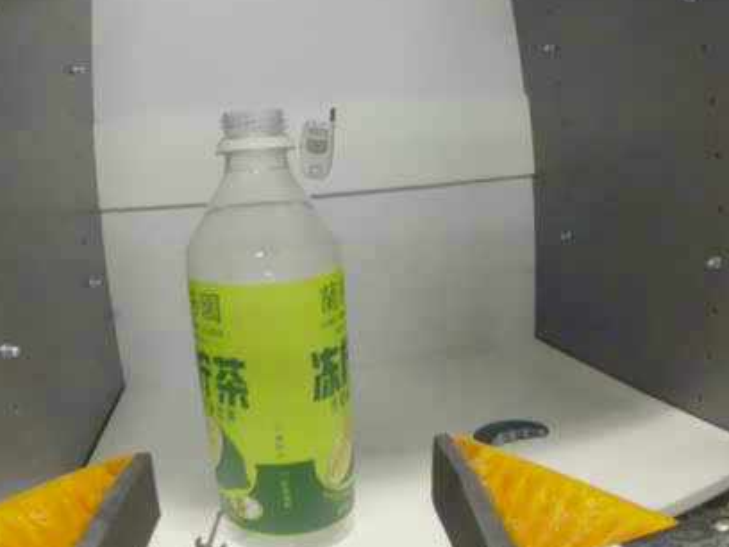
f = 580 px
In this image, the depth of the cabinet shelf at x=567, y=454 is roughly three hundred sixteen millimetres.
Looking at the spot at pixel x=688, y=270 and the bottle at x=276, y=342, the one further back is the spot at pixel x=688, y=270.
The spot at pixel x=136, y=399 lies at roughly four hundred twenty-eight millimetres from the camera.
